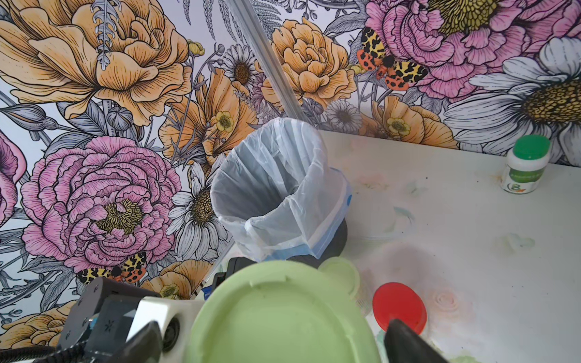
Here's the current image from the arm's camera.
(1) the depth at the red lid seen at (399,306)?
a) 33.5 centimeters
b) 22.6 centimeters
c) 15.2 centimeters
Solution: a
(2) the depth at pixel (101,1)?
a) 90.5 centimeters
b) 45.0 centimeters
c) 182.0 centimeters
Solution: b
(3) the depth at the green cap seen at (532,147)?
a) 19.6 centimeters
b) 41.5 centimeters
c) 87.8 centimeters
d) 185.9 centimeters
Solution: b
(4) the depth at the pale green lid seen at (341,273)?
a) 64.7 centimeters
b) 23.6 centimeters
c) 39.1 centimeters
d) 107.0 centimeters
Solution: c
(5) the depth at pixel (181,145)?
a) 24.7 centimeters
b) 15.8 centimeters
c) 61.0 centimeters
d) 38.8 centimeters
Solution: c
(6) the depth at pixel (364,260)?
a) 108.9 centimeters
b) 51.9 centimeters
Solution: b
